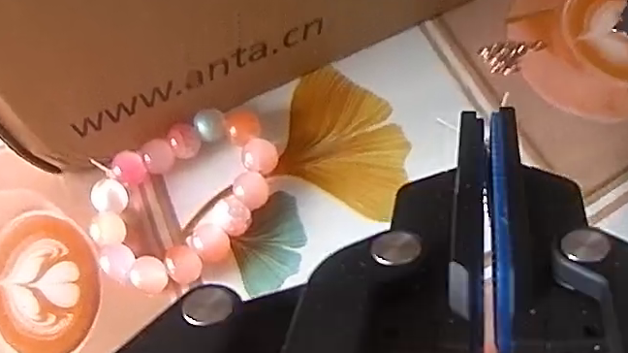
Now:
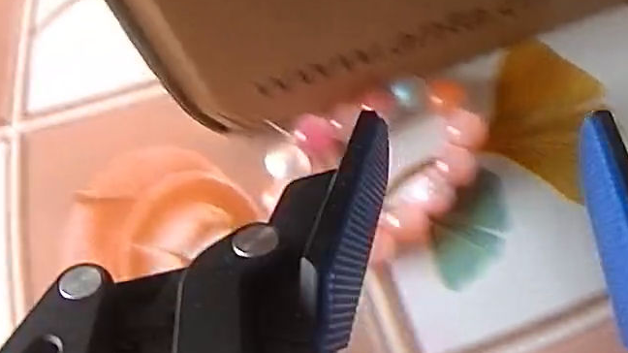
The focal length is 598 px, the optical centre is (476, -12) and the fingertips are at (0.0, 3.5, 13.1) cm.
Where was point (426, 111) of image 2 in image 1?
[224, 141]
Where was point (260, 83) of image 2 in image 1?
[76, 125]
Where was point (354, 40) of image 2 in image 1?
[151, 80]
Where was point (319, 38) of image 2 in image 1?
[120, 80]
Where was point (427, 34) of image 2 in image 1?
[215, 70]
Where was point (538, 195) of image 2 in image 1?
[331, 211]
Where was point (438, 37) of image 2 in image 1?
[226, 72]
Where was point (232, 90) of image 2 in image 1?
[53, 133]
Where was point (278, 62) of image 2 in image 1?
[88, 105]
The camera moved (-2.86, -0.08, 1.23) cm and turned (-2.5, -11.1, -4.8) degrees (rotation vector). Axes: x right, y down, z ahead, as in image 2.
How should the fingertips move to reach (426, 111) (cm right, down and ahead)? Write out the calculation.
In image 1: (224, 141)
Lens distortion: too large to triangulate
Depth by eye ≈ 15.4 cm
Right of the camera = (x − centre x) × depth ÷ focal length = (426 − 476) × 15.4 ÷ 598 = -1.3 cm
Down from the camera = (y − centre y) × depth ÷ focal length = (111 − (-12)) × 15.4 ÷ 598 = 3.2 cm
From the fingertips = (right, down, depth) − fingertips = (-1.3, 3.2, 15.4) − (0.0, 3.5, 13.1) = (-1.3, -0.3, 2.3) cm
Between the fingers? no
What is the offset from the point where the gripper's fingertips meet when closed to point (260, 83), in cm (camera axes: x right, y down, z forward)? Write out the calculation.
In image 1: (76, 125)
Lens distortion: too large to triangulate
Depth by eye ≈ 13.3 cm
Right of the camera ≈ -5.1 cm
Down from the camera ≈ 2.2 cm
From the fingertips = (right, down, depth) − fingertips = (-5.1, 2.2, 13.3) − (0.0, 3.5, 13.1) = (-5.1, -1.3, 0.2) cm
Between the fingers? no
